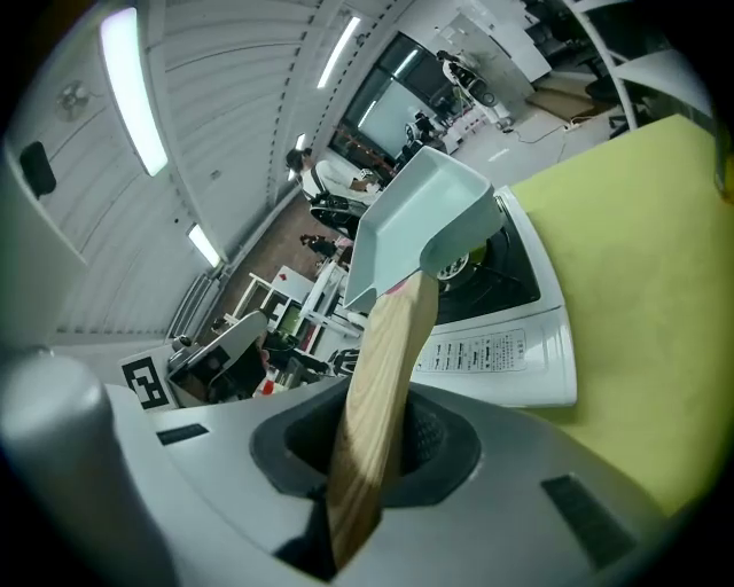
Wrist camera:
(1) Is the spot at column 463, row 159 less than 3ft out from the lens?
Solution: Nope
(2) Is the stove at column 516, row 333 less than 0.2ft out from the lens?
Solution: Nope
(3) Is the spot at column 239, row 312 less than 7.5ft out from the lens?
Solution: Nope
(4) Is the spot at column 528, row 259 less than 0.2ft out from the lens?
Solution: Nope
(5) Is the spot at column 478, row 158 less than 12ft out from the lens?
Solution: Yep
